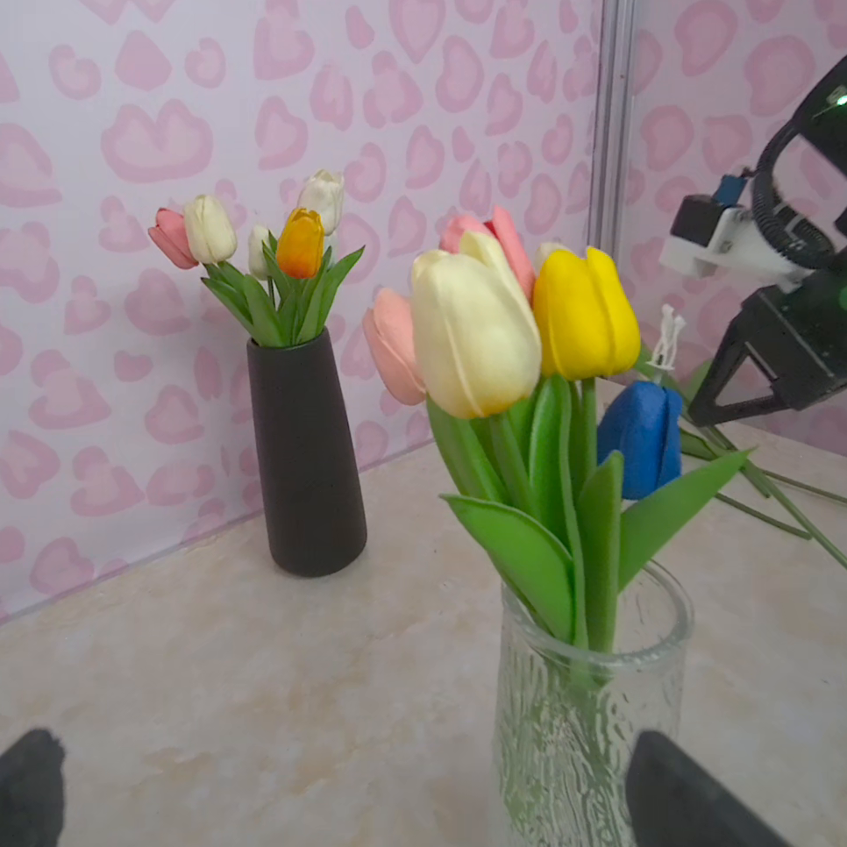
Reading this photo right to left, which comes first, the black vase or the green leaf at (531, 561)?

the green leaf

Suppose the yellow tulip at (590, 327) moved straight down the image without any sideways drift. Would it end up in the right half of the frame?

yes

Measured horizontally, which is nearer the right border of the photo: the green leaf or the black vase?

the green leaf

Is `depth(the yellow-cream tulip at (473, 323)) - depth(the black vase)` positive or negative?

negative

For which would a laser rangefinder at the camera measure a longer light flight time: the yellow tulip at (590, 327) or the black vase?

the black vase

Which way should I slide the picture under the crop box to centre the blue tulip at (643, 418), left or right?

left

